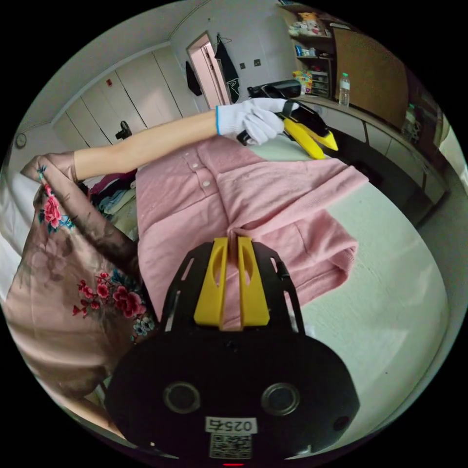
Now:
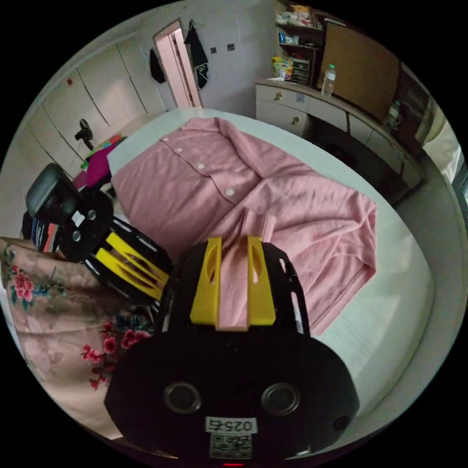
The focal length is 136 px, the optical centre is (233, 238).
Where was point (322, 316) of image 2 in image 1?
hidden
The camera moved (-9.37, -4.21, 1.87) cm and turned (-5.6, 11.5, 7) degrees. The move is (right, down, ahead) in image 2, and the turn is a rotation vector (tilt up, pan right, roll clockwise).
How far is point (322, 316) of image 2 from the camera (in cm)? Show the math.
Match in image 1: hidden, so can't triangulate
Depth ≈ 16.6 cm
